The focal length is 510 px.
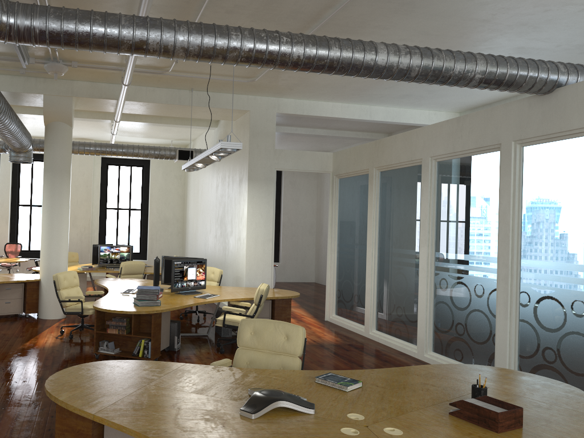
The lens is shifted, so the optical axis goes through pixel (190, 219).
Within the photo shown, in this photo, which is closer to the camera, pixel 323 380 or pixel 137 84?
pixel 323 380

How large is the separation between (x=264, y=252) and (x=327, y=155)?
2.36m

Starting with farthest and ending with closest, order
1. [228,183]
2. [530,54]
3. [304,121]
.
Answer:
[304,121] → [228,183] → [530,54]

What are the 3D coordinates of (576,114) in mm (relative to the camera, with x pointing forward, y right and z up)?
(5096, 3888, 1054)

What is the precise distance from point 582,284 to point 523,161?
4.94ft

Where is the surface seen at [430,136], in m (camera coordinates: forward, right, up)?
(7.30, 3.46, 1.20)

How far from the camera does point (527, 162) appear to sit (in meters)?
5.75

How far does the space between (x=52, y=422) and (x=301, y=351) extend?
235 centimetres

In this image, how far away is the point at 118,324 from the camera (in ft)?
22.0

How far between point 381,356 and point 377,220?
7.77 feet

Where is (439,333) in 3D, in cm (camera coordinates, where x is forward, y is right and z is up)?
(708, 349, -160)

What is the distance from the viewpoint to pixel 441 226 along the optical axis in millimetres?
7121

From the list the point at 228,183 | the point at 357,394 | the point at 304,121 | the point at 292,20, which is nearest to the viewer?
the point at 357,394

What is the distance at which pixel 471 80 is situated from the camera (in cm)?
513

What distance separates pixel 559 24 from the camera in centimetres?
617

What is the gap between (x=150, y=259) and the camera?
54.1 ft

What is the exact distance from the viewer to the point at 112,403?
10.2 ft

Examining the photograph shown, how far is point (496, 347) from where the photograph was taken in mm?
5996

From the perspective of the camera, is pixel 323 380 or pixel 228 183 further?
pixel 228 183

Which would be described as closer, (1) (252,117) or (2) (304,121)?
(1) (252,117)

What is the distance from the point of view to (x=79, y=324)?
8237 mm

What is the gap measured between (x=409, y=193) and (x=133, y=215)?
17.6m

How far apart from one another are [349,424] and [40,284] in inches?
302
